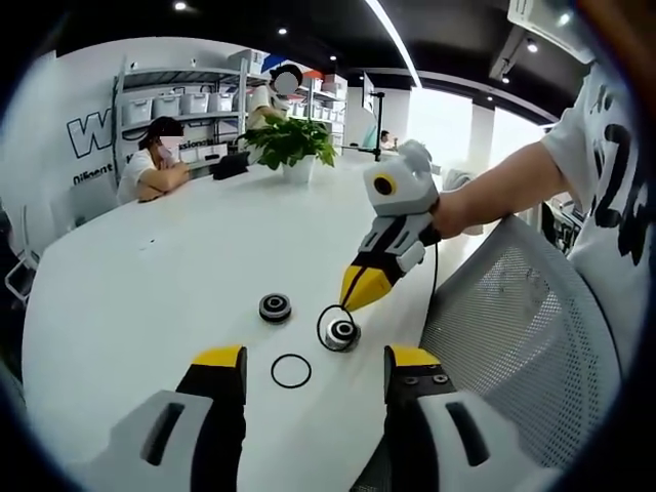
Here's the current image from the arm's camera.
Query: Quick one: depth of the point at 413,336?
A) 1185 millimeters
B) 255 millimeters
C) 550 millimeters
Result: B
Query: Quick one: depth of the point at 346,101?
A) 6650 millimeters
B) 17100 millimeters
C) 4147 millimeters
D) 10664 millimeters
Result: C
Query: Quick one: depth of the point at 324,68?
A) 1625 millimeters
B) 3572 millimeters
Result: B
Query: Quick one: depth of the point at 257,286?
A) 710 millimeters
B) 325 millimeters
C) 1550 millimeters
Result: B
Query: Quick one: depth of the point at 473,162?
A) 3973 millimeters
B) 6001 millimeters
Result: A
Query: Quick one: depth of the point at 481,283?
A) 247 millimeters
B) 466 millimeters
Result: A
